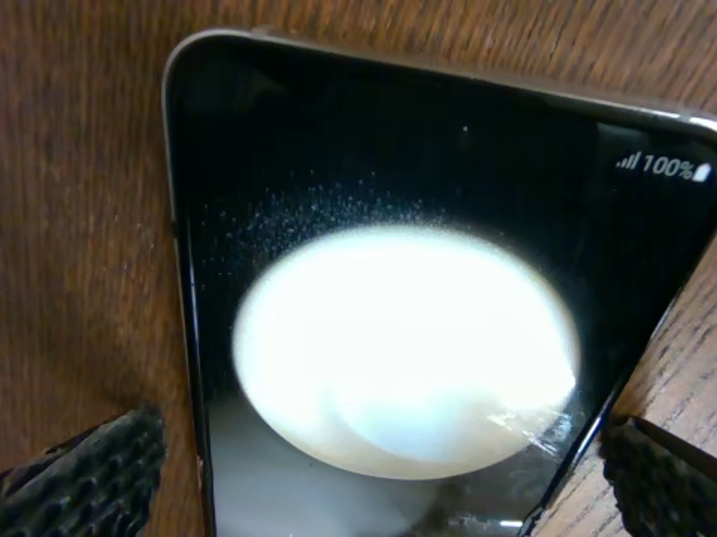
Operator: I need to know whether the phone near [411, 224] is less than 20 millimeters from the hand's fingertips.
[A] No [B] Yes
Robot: A
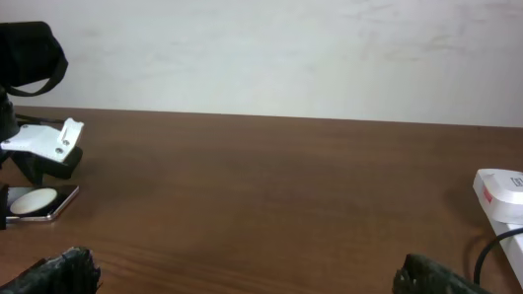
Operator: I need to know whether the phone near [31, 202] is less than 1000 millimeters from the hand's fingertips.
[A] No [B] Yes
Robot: B
